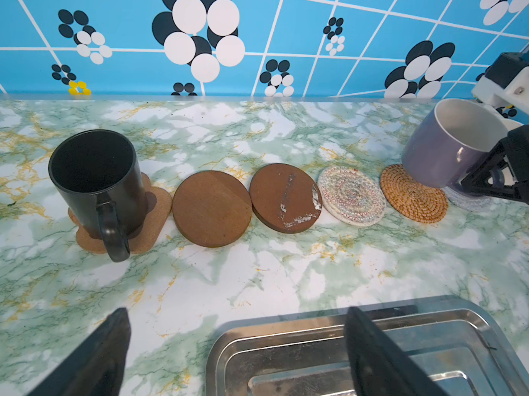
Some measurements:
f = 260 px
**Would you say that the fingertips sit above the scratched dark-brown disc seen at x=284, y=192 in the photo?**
No.

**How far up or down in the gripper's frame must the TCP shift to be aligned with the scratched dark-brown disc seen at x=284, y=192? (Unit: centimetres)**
10.7 cm down.

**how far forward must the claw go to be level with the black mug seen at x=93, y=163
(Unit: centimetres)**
21.5 cm.

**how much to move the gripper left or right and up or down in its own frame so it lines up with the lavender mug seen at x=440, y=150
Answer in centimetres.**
26.8 cm right, 3.7 cm down.

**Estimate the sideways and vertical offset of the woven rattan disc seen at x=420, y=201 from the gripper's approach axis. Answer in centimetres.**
29.8 cm right, 13.5 cm down.

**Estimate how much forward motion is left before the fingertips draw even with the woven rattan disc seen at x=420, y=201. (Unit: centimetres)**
28.4 cm.

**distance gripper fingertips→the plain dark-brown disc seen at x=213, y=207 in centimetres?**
25.9 cm.

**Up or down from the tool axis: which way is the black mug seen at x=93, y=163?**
Down.

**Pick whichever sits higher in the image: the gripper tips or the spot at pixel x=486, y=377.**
The gripper tips.

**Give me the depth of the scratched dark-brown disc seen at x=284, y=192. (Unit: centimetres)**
38.2 cm.

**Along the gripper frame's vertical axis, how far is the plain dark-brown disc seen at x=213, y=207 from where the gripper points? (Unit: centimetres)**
10.9 cm down.

